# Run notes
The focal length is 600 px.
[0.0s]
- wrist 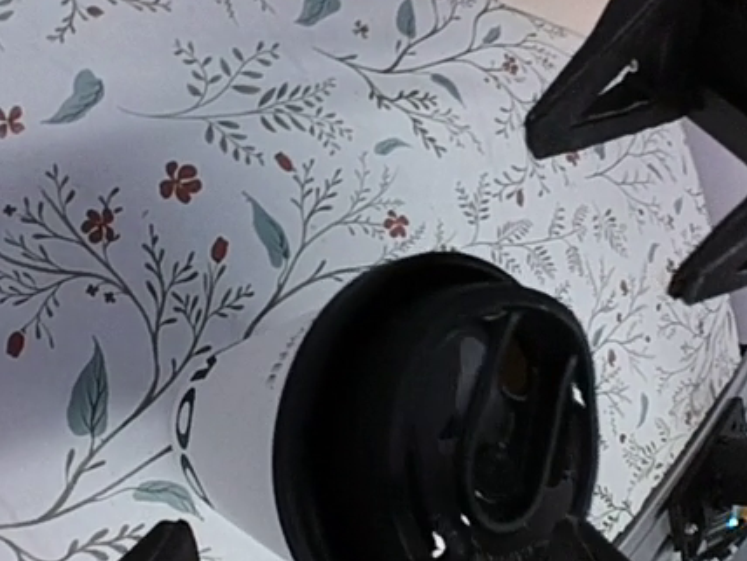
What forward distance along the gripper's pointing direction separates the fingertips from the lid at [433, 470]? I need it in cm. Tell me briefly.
1.4 cm ahead.
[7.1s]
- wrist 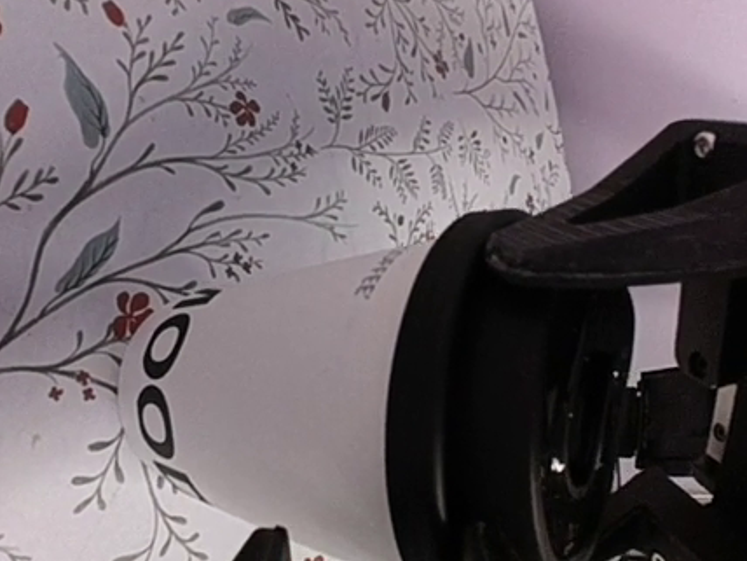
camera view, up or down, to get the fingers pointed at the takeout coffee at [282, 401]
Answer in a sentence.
Camera frame says up.
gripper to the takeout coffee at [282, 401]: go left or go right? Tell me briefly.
Left, that's it.
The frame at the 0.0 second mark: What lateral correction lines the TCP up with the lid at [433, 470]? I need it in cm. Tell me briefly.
1.1 cm right, approximately.
